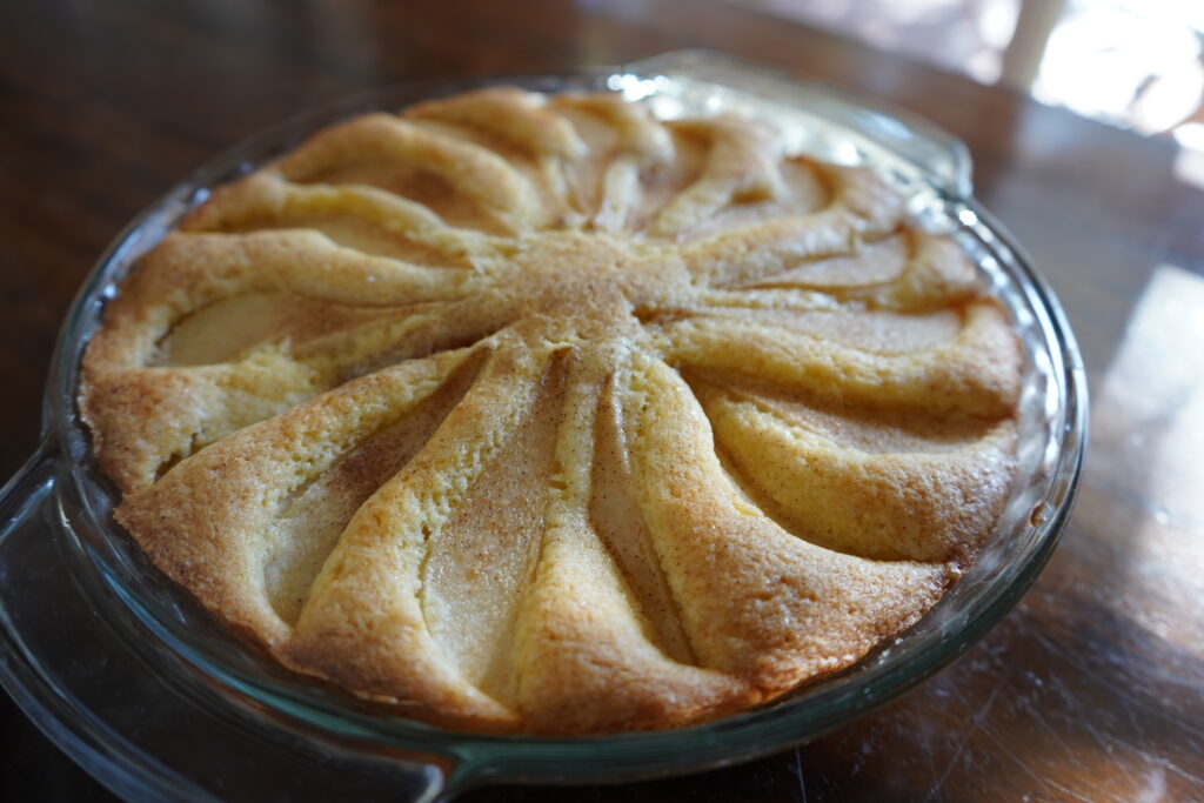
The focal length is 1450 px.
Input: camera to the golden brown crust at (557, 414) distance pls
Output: 0.348 m
